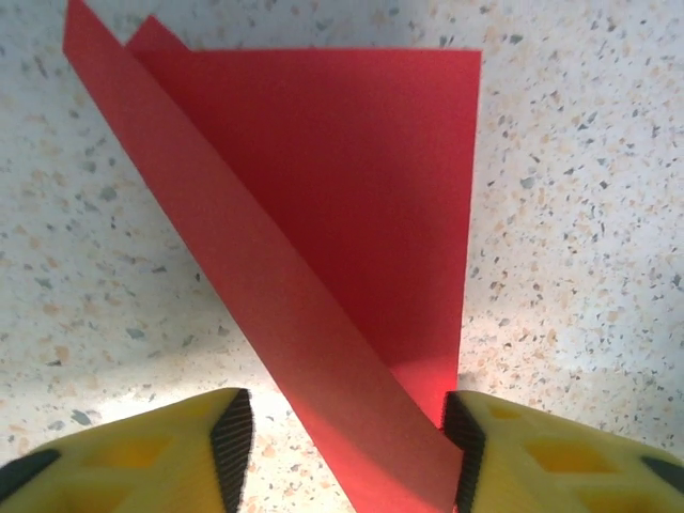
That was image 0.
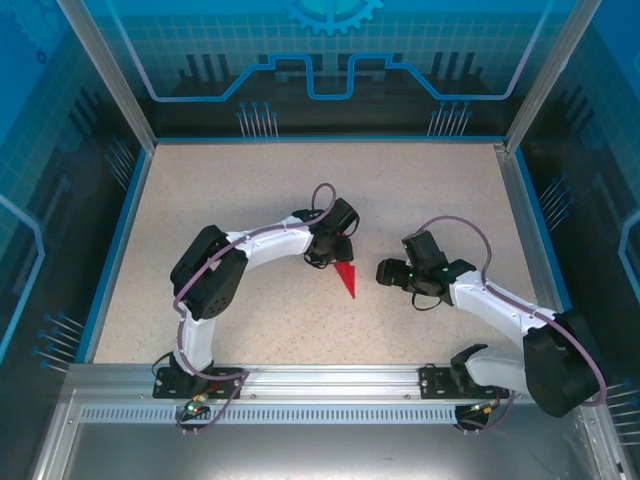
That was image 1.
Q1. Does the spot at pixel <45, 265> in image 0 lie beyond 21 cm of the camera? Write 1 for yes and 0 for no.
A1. 0

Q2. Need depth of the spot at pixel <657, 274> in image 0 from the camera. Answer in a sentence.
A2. The picture puts the spot at pixel <657, 274> in image 0 at a depth of 14.0 cm.

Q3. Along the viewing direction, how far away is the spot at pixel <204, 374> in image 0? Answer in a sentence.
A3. The spot at pixel <204, 374> in image 0 sits 11.1 cm from the camera.

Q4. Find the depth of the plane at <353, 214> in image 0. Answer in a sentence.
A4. The picture puts the plane at <353, 214> in image 0 at a depth of 10.7 cm.

